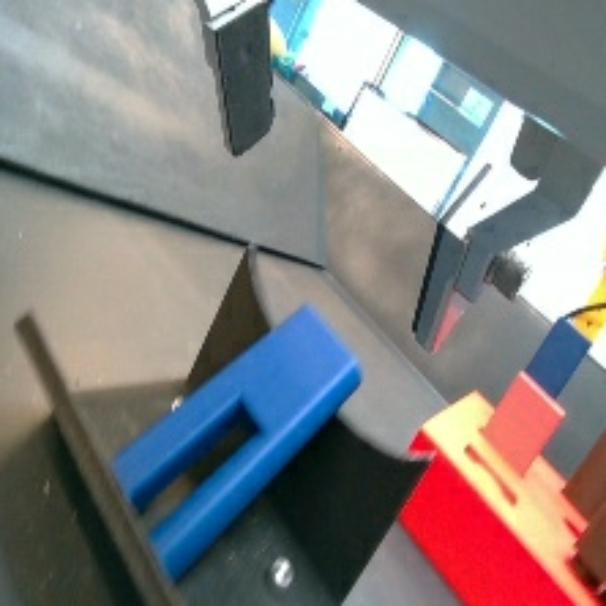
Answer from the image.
### Which object has the greater depth, the spot at (356, 525) or the spot at (459, 88)?
The spot at (459, 88)

### distance camera the spot at (391, 72)
Roughly is fine.
3867mm

### The spot at (301, 247) vs the spot at (399, 47): is the first one nearer the camera? Return a boolean.
True

### Who's farther from the camera here, the spot at (230, 15) or the spot at (388, 569)?
The spot at (388, 569)

### how far between the spot at (356, 525) and the spot at (230, 15)
Roughly is fine.
162mm

